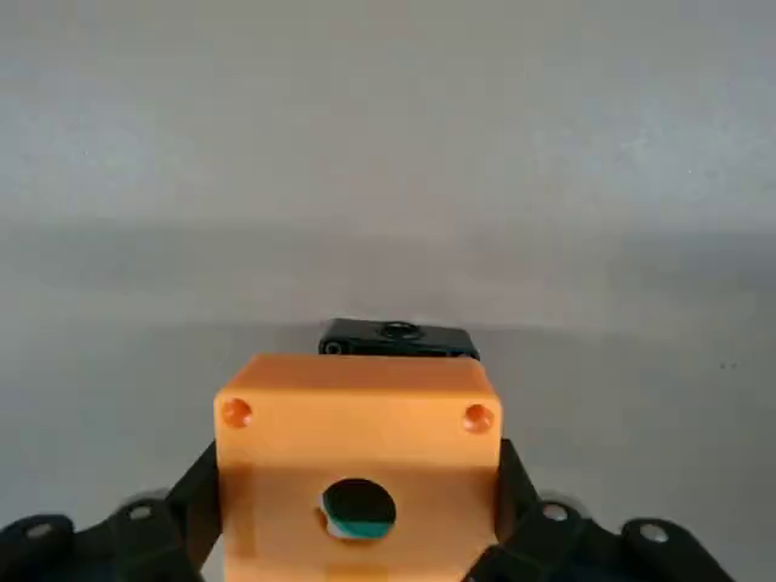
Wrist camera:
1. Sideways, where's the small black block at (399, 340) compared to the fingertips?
Looks like 0.011 m right.
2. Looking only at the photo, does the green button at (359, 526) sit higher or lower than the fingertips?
The green button at (359, 526) is lower in the photo.
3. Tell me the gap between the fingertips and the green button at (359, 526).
Something like 0.029 m.
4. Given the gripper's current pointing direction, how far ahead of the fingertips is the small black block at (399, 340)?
0.057 m or so.
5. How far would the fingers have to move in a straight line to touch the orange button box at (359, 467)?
Looks like 0.031 m.
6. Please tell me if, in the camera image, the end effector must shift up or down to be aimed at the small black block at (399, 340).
It has to go up to point at the small black block at (399, 340).
